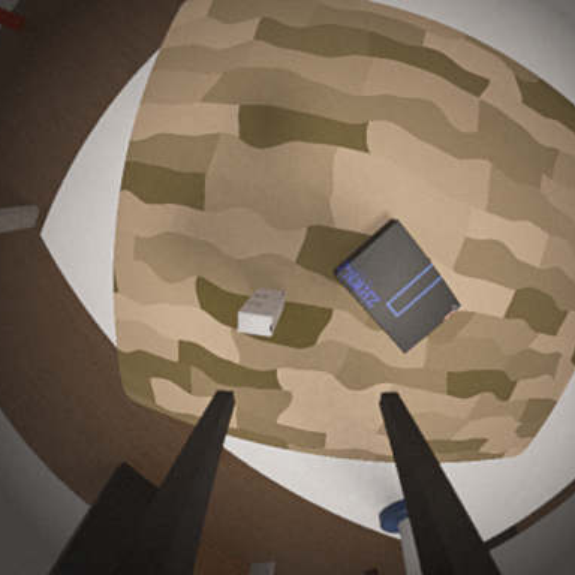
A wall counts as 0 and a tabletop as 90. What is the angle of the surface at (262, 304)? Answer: 0 degrees
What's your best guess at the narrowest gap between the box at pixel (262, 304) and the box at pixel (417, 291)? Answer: 3.7 centimeters
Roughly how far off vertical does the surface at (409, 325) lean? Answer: 90 degrees
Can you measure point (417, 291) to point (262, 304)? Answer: 9.9 centimeters
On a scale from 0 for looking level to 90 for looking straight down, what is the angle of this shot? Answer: 73 degrees
